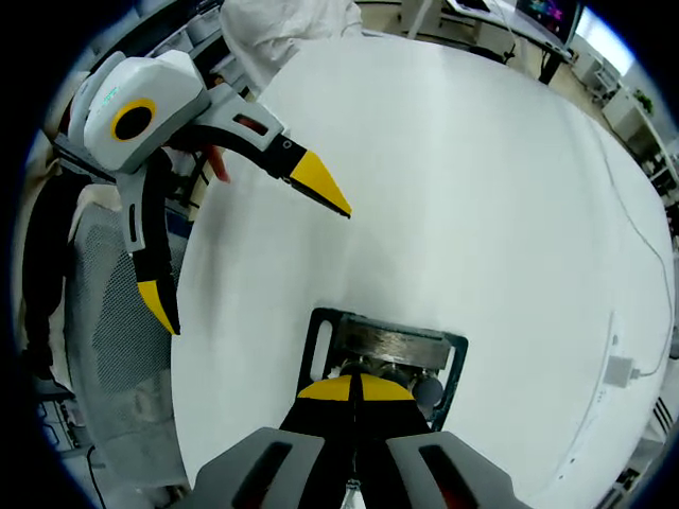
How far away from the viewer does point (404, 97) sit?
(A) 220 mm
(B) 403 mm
(A)
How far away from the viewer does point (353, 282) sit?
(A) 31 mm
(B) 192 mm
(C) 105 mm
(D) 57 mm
(B)
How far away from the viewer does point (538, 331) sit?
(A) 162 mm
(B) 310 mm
(A)
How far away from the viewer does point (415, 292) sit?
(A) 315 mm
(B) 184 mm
(B)
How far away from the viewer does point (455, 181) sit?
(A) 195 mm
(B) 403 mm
(A)
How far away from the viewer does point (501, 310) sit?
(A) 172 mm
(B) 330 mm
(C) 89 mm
(A)
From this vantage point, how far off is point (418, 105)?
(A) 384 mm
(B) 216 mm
(B)
